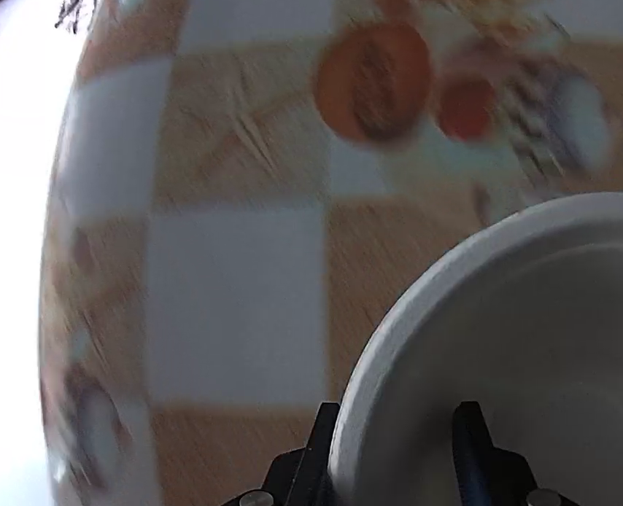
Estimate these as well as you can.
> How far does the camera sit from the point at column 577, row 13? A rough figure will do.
around 132 millimetres
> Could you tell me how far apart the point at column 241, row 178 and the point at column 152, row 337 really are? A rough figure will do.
around 61 millimetres
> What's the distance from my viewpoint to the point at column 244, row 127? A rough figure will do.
around 153 millimetres
